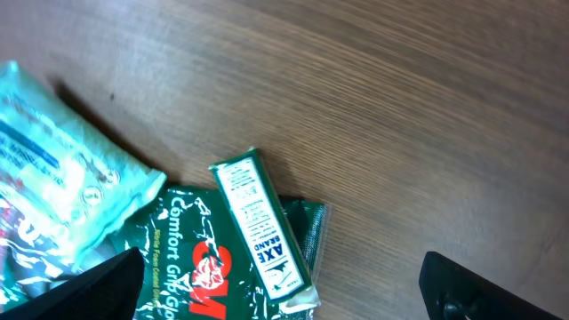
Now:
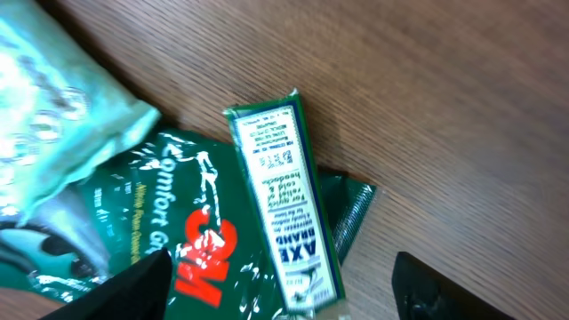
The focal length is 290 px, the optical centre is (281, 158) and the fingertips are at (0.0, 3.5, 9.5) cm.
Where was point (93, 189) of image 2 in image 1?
[122, 240]
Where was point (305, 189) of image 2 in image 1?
[268, 209]
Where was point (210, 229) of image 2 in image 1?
[210, 255]
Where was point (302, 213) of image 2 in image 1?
[269, 226]
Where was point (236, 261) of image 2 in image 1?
[233, 278]
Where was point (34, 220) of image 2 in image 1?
[80, 268]
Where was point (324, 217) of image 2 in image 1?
[289, 228]
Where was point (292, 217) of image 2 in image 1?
[262, 229]
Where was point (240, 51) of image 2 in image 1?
[216, 127]
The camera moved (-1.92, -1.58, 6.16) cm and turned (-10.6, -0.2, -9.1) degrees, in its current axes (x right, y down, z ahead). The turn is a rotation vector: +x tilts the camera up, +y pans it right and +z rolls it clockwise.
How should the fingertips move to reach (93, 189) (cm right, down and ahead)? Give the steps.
In image 1: (122, 240)
Lens distortion: small
With the camera's turn undone = (122, 240) rotated by (10.6, 0.2, 9.1) degrees = (121, 159)
Parallax in y = 159 − 189 = -30 px
Pixels from centre = 159 − 158 = 1 px
Depth = (focal length × move down − pixels from centre × move ahead) / parallax = (290 × (-1.58) − 1 × 6.16) / (-30) = (-458.2 − 6.16) / (-30) = -464.36 / (-30) = 15.5 cm
Right of the camera ≈ -10.2 cm
Down from the camera ≈ 1.7 cm
Offset = (right, down, depth) − fingertips = (-10.2, 1.7, 15.5) − (0.0, 3.5, 9.5) = (-10.2, -1.8, 6.0) cm
Between the fingers? no
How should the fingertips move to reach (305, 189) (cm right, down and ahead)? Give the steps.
In image 1: (268, 209)
Lens distortion: small
With the camera's turn undone = (268, 209) rotated by (10.6, 0.2, 9.1) degrees = (266, 152)
Parallax in x = 266 − 305 = -39 px
Pixels from centre = 266 − 281 = -15 px
Depth = (focal length × move right − pixels from centre × move ahead) / parallax = (290 × (-1.92) − (-15) × 6.16) / (-39) = (-556.8 − (-92.4)) / (-39) = -464.4 / (-39) = 11.9 cm
Right of the camera = (x − centre x) × depth / focal length = (305 − 281) × 11.9 / 290 = 1.0 cm
Down from the camera = (y − centre y) × depth / focal length = (189 − 158) × 11.9 / 290 = 1.3 cm
Offset = (right, down, depth) − fingertips = (1.0, 1.3, 11.9) − (0.0, 3.5, 9.5) = (1.0, -2.2, 2.4) cm
Between the fingers? no
